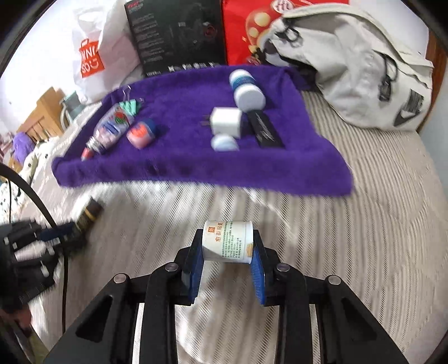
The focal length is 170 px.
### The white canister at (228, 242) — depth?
About 100 mm.

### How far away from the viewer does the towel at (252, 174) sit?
About 136 mm.

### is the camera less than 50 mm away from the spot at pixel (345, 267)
No.

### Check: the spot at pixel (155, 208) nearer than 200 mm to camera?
Yes.

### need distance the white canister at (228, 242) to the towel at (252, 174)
About 60 mm.

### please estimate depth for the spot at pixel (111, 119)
About 189 mm.

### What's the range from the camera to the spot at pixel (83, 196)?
About 169 mm.

